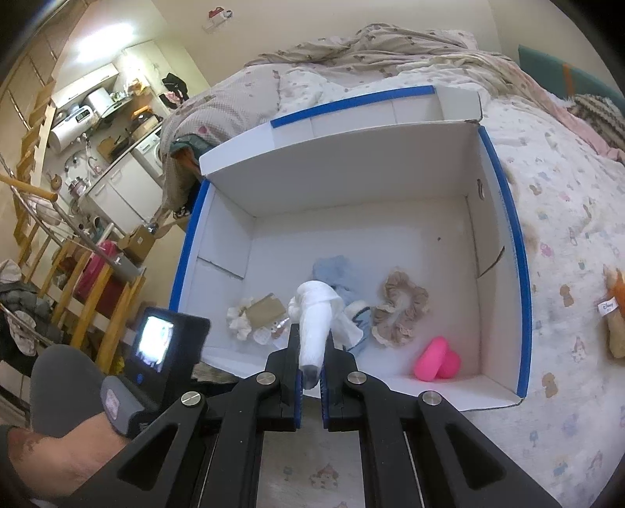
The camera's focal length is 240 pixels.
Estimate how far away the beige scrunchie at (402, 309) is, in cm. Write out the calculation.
Physical span ≈ 7.5 cm
Opposite edges: (378, 342), (413, 282)
Span in the image = sqrt((413 - 378)^2 + (342 - 282)^2) = 69 px
Distance = focal length * physical span / span in the image = 240 * 7.5 / 69 = 26.1 cm
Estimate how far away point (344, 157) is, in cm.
23.5
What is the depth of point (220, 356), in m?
0.245
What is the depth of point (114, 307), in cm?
130.2
